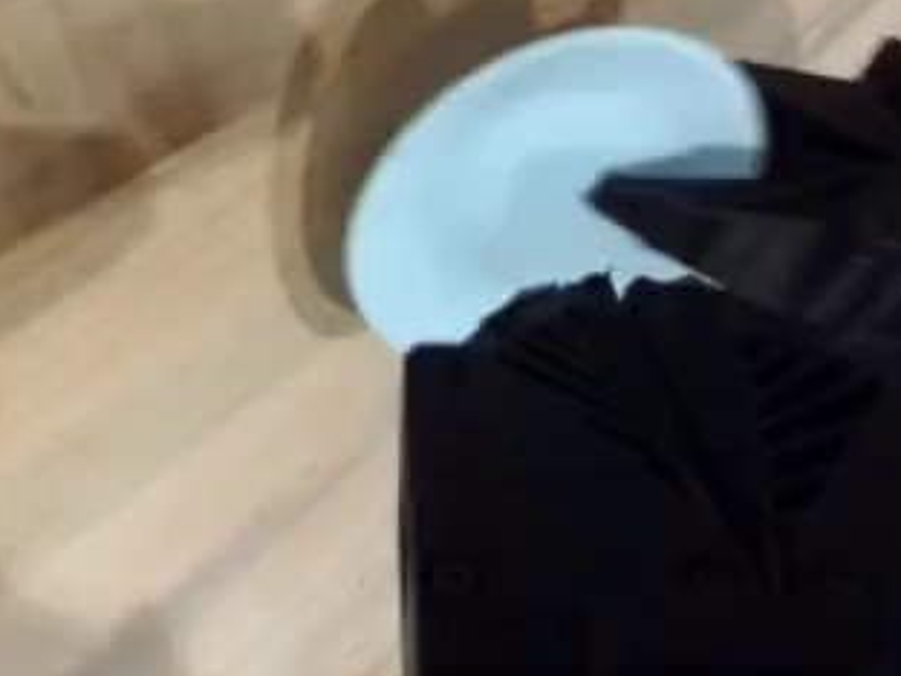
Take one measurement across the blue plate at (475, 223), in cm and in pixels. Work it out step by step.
Real size ≈ 11.2 cm
Edges: (346, 234), (760, 115)
Size in pixels = sqrt((760 - 346)^2 + (234 - 115)^2) = 431 px
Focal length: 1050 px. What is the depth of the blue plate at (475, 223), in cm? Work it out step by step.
Distance = focal length * real size / size in pixels = 1050 * 11.2 / 431 = 27.3 cm
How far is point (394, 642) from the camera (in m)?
0.453
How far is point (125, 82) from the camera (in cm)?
21.0
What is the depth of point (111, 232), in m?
0.227
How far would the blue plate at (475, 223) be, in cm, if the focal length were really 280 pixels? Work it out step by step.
Distance = focal length * real size / size in pixels = 280 * 11.2 / 431 = 7.3 cm
